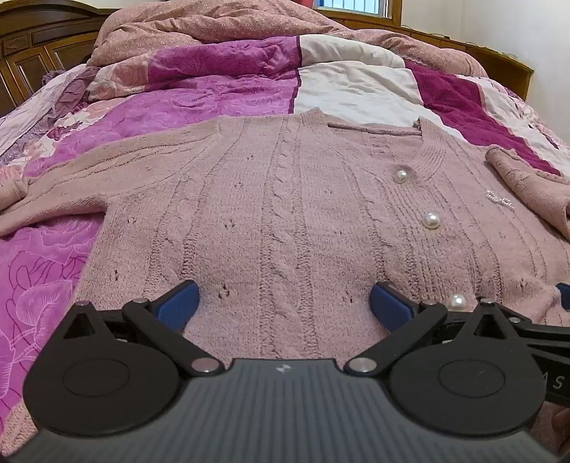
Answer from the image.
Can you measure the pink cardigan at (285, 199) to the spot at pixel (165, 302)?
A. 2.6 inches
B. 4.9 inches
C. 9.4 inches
B
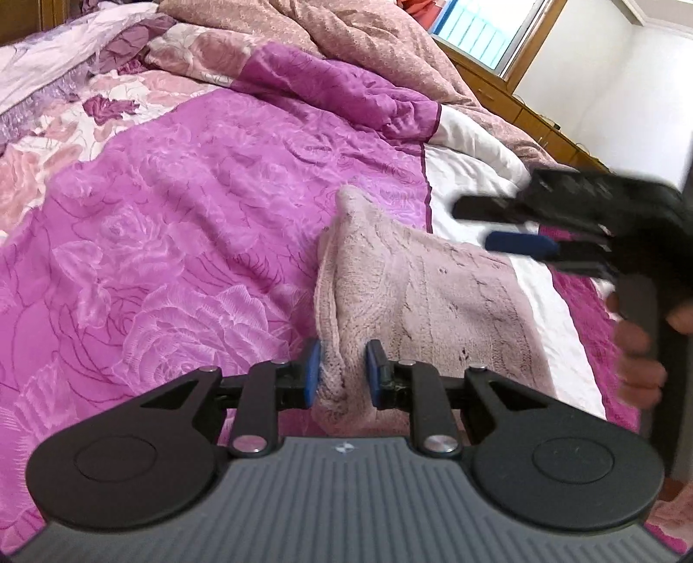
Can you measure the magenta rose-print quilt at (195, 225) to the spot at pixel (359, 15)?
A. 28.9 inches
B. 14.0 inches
A
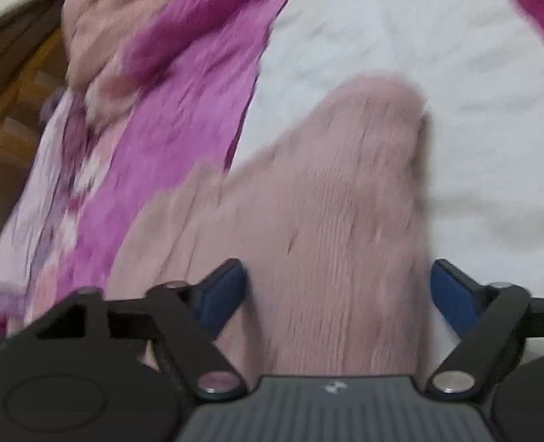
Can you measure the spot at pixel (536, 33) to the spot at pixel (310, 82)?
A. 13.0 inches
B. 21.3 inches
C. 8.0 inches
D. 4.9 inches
C
